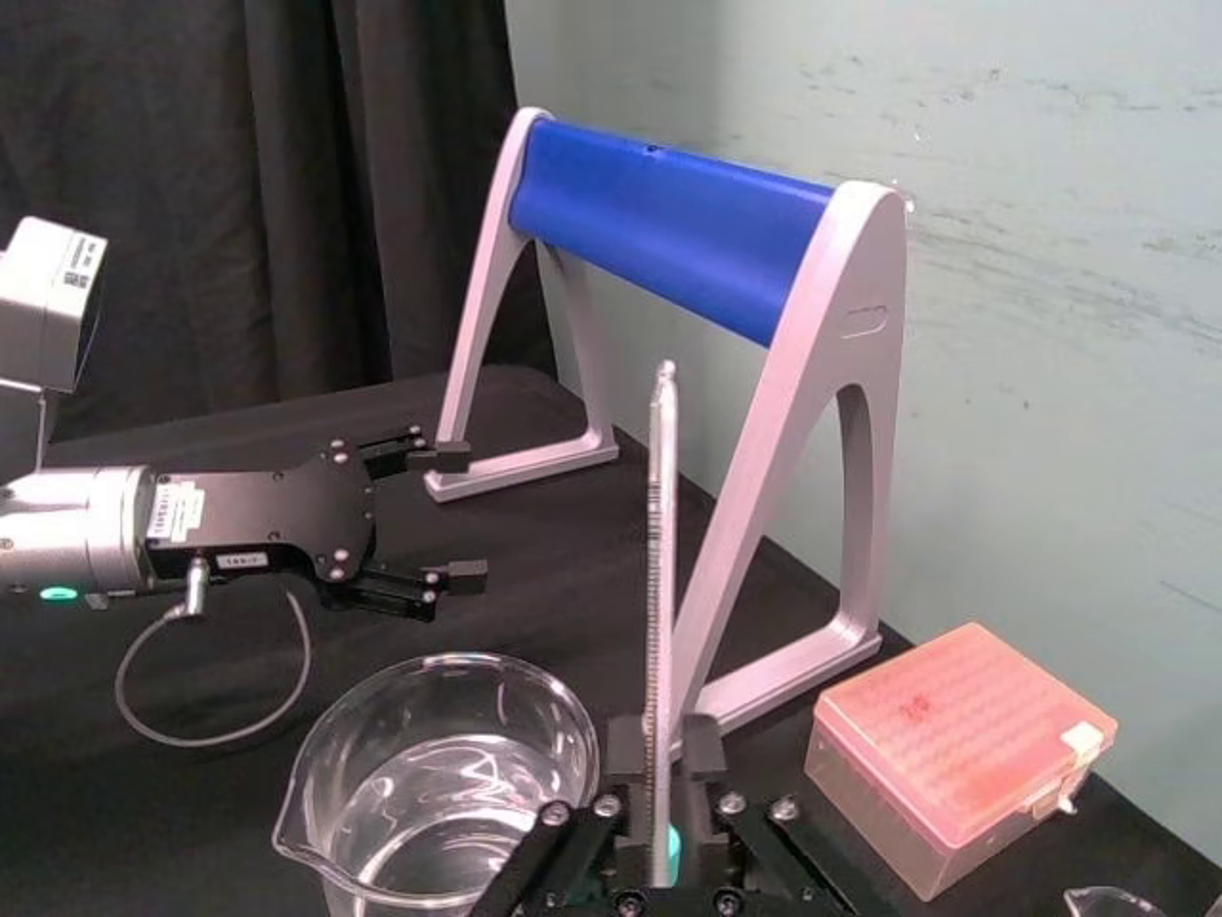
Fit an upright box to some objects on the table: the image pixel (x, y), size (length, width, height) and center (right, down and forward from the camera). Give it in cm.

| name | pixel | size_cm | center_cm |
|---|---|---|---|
| orange pipette tip box | [944, 753] | [11.1, 8.3, 5.5] | [16.4, 14.3, 35.4] |

